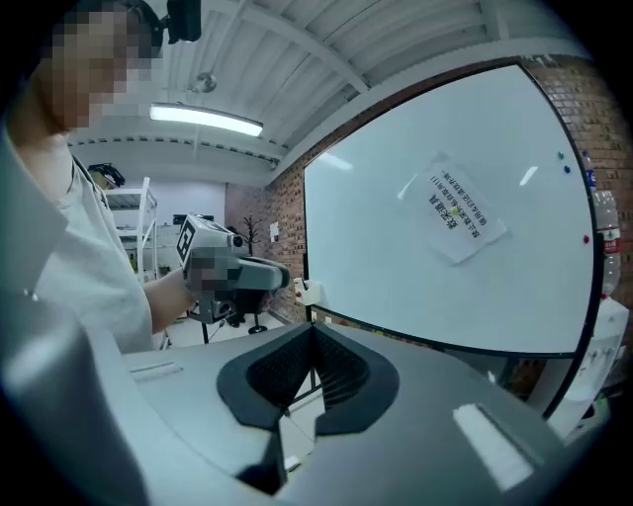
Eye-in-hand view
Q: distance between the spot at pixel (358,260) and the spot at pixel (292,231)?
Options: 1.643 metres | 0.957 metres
1.643 metres
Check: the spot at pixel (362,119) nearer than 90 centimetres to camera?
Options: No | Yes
No
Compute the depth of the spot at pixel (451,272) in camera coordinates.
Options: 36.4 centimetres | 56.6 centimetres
36.4 centimetres
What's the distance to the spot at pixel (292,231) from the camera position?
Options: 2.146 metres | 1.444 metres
2.146 metres
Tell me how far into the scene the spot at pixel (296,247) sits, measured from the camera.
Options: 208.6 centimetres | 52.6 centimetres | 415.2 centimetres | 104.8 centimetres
208.6 centimetres
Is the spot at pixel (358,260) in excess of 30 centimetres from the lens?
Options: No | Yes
Yes
